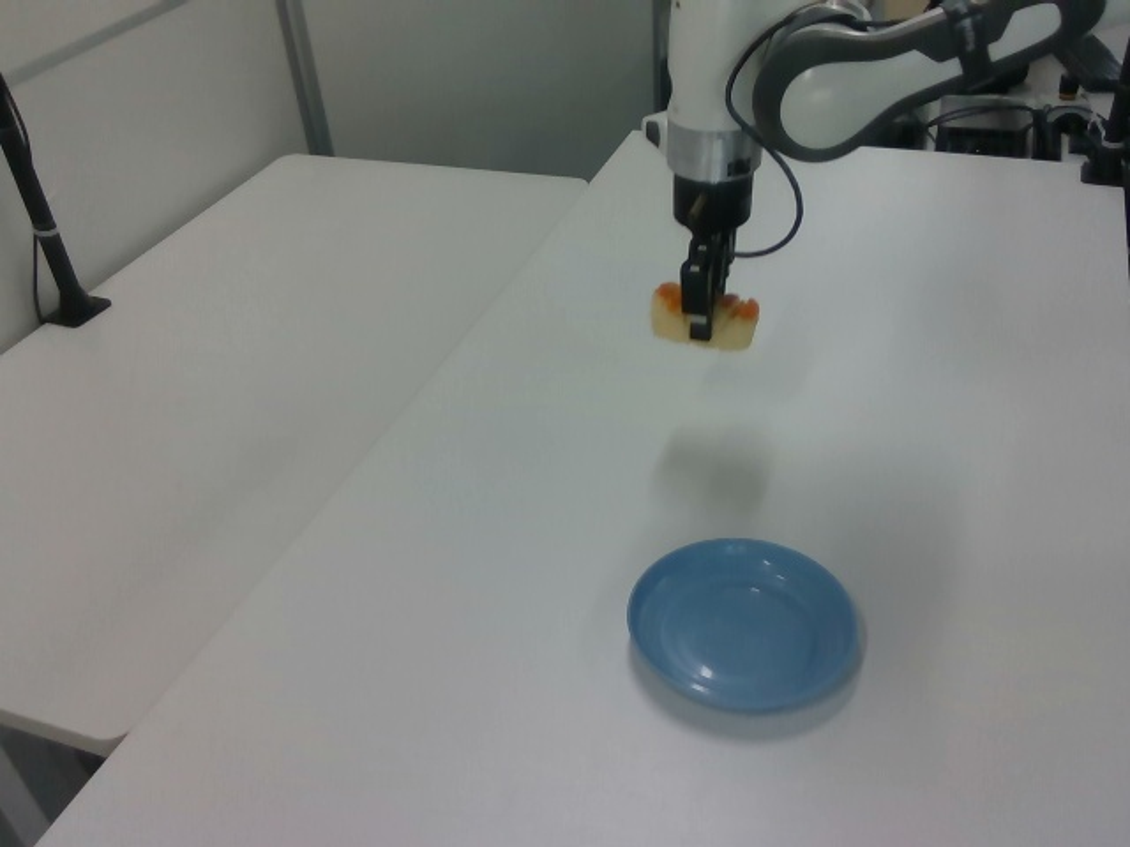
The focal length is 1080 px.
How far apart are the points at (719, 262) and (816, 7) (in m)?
0.25
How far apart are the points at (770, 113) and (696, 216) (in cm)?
16.9
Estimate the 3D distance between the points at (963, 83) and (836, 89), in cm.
9.7
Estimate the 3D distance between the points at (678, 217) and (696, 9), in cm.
19.8
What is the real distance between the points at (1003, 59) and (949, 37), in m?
0.05
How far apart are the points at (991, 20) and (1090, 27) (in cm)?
7.8
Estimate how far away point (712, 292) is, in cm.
104.8
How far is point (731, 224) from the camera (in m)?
1.01
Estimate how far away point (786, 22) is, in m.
0.90
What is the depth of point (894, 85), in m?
0.82
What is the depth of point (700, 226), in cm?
100.6
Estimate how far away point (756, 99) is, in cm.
85.7
